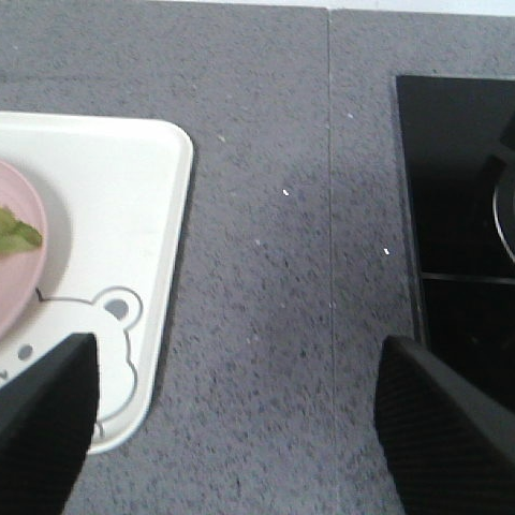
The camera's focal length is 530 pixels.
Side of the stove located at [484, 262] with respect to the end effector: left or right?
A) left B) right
B
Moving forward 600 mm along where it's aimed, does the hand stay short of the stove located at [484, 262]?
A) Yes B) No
B
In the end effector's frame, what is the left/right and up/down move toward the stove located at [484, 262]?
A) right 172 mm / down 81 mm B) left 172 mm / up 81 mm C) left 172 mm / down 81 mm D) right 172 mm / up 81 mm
A
